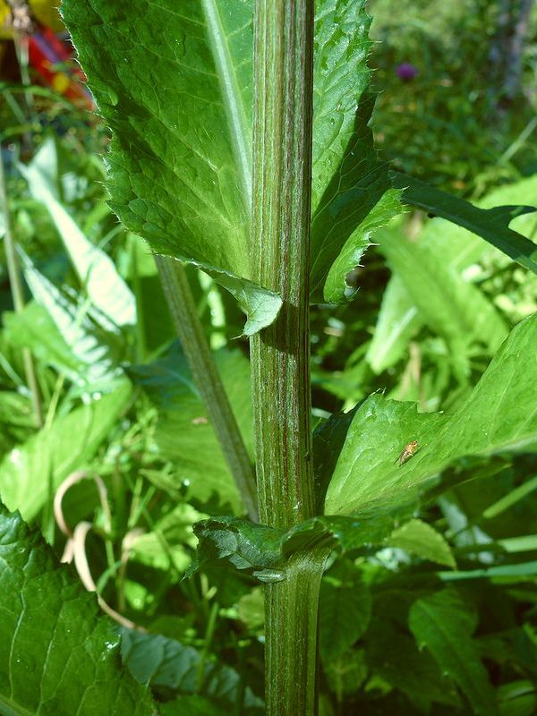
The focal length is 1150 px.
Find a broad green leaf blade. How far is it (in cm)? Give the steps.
Pixel: (282, 542)
Opposite edges: (198, 549), (407, 515)
Span in the image = sqrt((407 - 198)^2 + (549 - 515)^2) = 212 px
Physical span: about 3.6 cm
Distance from the camera = focal length * physical span / span in the image = 1150 * 3.6 / 212 = 19.5 cm
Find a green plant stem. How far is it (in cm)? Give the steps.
Pixel: (207, 378)
Opposite edges: (162, 256), (257, 517)
Span in the image = sqrt((257 - 162)^2 + (517 - 256)^2) = 278 px
Physical span: about 6.1 cm
Distance from the camera = focal length * physical span / span in the image = 1150 * 6.1 / 278 = 25.2 cm
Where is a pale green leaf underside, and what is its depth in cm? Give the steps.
Pixel: (81, 246)
Opposite edges: (33, 160), (126, 323)
Span in the image = sqrt((126 - 33)^2 + (323 - 160)^2) = 188 px
Physical span: about 5.9 cm
Distance from the camera = focal length * physical span / span in the image = 1150 * 5.9 / 188 = 36.1 cm
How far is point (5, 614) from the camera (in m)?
0.211
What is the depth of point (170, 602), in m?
0.304
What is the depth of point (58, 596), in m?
0.212
